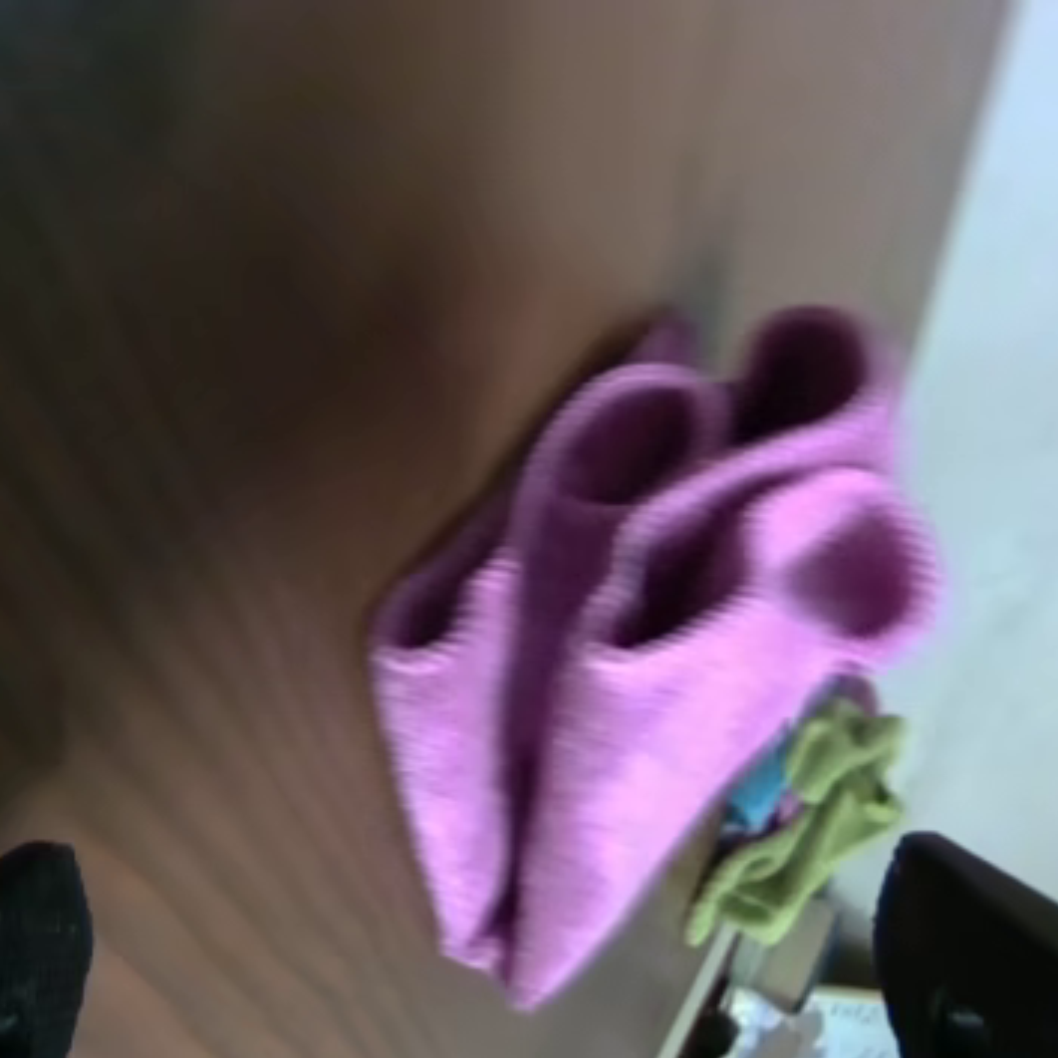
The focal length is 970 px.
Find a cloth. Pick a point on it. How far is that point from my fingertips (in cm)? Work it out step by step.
Where the fingertips would meet: at (456, 884), depth ≈ 9.5 cm
Cloth: at (847, 745), depth ≈ 67.4 cm
Ahead = object depth - fingertip depth = 67.4 - 9.5 = 57.9 cm
Right of the fingertips ≈ 26.6 cm
Down from the fingertips ≈ 10.9 cm
Straight-line distance = √(ahead² + right² + down²) = √(57.9² + 26.6² + 10.9²) = 64.6 cm
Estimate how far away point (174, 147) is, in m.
0.093
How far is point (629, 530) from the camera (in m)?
0.160
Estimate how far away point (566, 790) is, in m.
0.178
